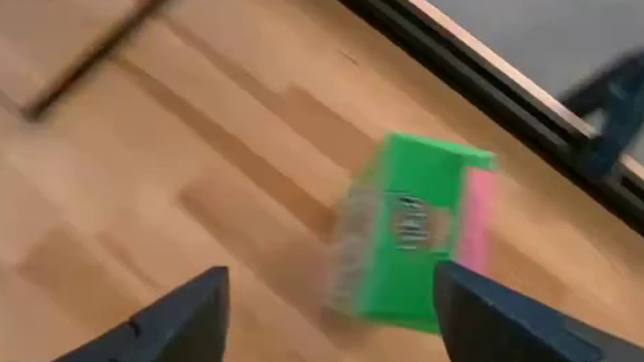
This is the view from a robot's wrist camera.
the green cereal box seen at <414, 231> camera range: 16.2 centimetres
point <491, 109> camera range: 31.2 centimetres
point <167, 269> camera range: 26.2 centimetres
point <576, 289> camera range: 29.0 centimetres
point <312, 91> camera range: 30.3 centimetres
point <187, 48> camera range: 30.0 centimetres
